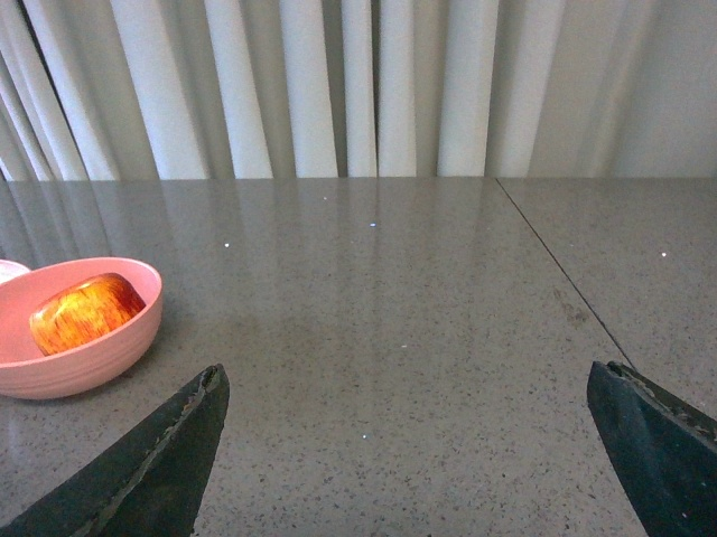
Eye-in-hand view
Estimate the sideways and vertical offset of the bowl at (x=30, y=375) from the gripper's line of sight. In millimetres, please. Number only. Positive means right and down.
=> [-193, 105]
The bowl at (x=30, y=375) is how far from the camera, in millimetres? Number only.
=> 249
